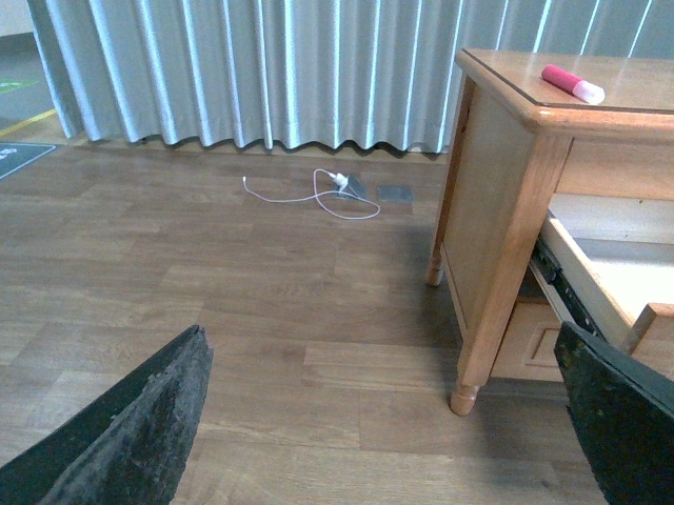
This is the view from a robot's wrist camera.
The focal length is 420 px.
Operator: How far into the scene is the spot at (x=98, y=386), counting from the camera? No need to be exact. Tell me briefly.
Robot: I'd say 74 cm.
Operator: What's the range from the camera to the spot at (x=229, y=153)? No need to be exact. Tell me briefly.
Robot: It's about 169 cm away.
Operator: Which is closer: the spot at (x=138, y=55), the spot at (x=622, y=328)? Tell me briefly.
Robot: The spot at (x=622, y=328) is nearer the lens.
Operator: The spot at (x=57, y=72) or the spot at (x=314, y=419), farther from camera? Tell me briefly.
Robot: The spot at (x=57, y=72) lies farther out.
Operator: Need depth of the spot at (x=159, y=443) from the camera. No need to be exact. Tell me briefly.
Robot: Depth: 8 cm.
